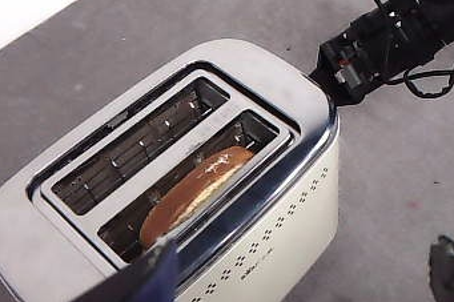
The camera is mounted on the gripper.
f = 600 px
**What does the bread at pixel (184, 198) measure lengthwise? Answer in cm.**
9.6 centimeters

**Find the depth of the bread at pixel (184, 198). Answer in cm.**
40.9 centimeters

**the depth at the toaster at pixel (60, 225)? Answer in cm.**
40.2 centimeters

